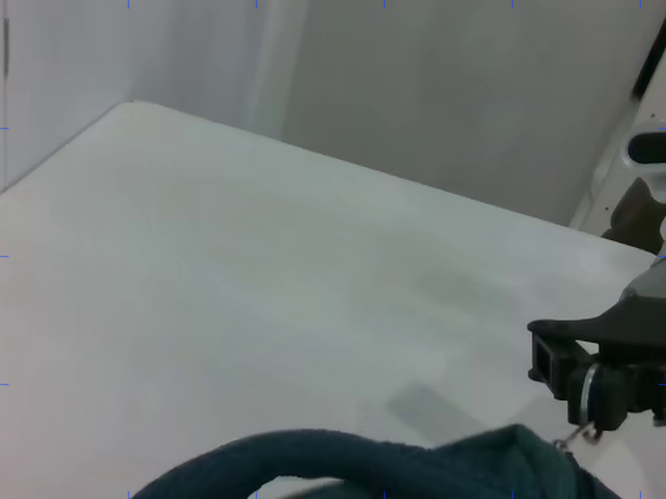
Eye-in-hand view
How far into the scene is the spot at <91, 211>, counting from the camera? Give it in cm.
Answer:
66.1 centimeters
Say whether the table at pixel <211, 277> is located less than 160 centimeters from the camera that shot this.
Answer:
Yes
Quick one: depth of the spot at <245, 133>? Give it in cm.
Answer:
85.3 centimeters
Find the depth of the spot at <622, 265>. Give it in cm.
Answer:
80.6 centimeters
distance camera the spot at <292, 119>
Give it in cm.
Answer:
166.6 centimeters
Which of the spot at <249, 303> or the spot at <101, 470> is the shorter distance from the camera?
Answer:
The spot at <101, 470>
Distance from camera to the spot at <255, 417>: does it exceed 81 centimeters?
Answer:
No
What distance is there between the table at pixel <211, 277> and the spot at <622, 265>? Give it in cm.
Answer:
41.9 centimeters
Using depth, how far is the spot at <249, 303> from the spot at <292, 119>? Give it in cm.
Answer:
109.9 centimeters
